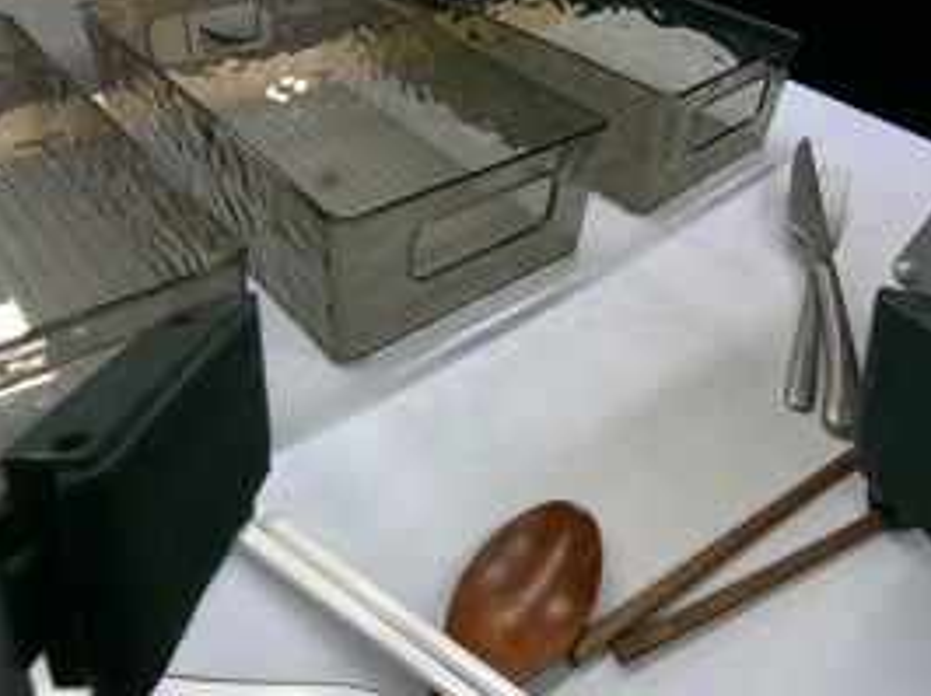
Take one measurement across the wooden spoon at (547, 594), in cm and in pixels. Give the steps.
True size ≈ 4.0 cm
Opposite edges: (480, 546), (585, 622)
Size in the image = √((585 − 480)² + (622 − 546)²) = 130 px
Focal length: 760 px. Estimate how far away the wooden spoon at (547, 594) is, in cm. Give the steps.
Distance = focal length × true size ÷ size in the image = 760 × 4.0 ÷ 130 = 23.4 cm
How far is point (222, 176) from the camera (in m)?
0.340
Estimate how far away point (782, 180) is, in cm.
49.0
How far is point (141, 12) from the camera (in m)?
0.435
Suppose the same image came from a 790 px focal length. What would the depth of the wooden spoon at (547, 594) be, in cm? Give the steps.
Distance = focal length × true size ÷ size in the image = 790 × 4.0 ÷ 130 = 24.3 cm
